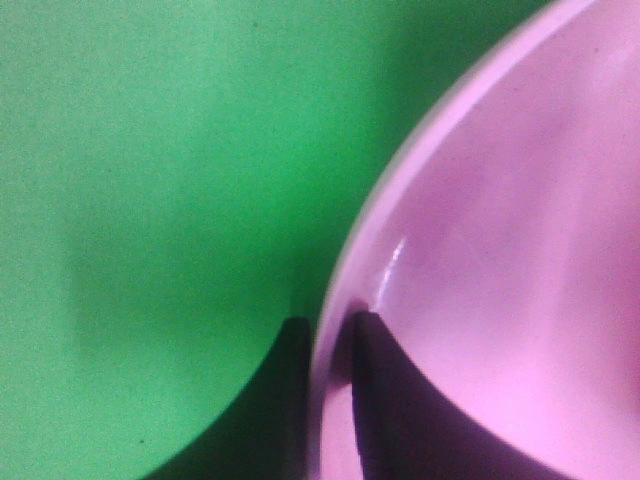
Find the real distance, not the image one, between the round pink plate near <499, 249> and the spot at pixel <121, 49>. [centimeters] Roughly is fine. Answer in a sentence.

The real-world distance between the round pink plate near <499, 249> and the spot at pixel <121, 49> is approximately 9 cm.

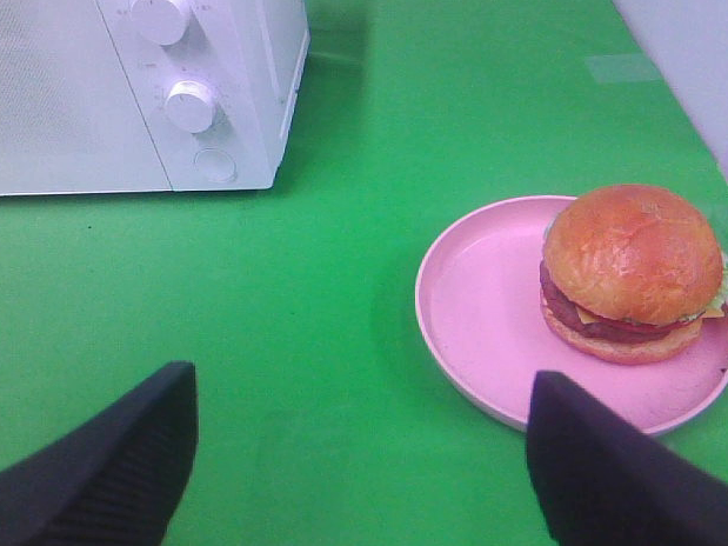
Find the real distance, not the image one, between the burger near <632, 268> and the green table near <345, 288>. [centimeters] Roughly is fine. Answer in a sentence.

The real-world distance between the burger near <632, 268> and the green table near <345, 288> is approximately 21 cm.

